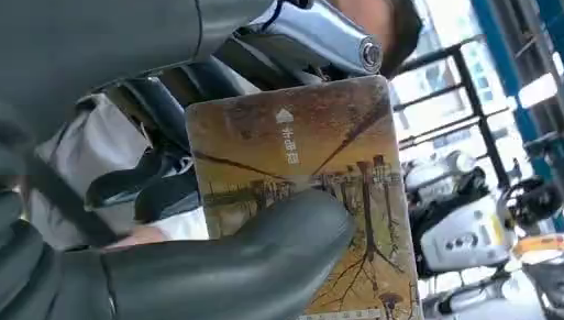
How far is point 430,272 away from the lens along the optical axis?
5.536 feet

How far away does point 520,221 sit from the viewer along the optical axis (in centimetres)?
161.8

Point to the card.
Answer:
[328, 178]

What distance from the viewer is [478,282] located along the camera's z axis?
5.615ft

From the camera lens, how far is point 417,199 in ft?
5.761

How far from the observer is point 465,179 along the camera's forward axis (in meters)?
1.660

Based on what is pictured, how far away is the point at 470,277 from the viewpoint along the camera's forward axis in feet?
5.638

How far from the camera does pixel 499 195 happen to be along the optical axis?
1.621 meters

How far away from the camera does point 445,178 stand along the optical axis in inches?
66.21
